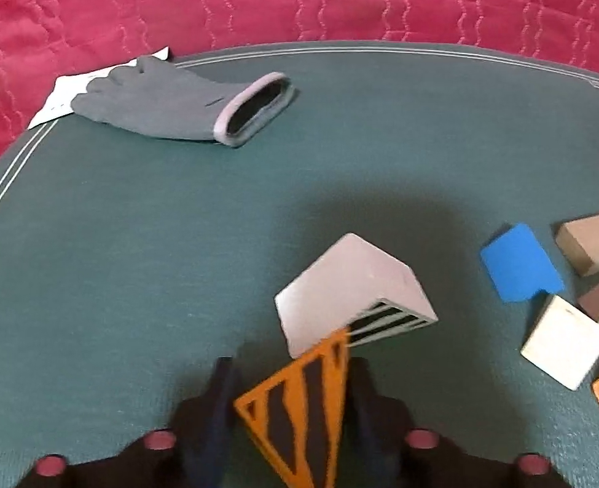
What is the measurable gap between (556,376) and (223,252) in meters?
0.15

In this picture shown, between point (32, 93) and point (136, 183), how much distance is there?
0.33m

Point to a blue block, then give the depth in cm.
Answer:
(519, 266), 14.4 cm

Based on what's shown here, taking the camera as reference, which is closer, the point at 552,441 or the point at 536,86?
the point at 552,441

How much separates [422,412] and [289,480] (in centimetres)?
5.5

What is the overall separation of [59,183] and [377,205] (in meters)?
0.21

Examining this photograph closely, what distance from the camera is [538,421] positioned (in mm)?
107

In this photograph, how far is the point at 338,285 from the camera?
129 mm

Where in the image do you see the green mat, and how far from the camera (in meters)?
[107, 237], 0.184 meters

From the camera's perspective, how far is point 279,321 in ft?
0.47

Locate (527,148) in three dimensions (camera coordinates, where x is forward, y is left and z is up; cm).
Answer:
(23.1, -16.3, 7.1)

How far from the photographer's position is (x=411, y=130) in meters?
0.24

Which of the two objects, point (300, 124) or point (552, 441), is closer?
point (552, 441)

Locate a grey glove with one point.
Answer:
[181,106]

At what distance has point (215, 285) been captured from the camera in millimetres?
159

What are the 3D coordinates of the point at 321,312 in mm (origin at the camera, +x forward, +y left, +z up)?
(131, -8, -24)

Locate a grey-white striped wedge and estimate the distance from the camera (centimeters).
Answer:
[347, 292], 12.5 centimeters

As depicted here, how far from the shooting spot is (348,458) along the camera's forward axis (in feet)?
0.35

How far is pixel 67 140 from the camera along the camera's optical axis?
27.0 cm

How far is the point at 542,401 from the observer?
112 mm

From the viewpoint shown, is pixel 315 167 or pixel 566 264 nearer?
pixel 566 264
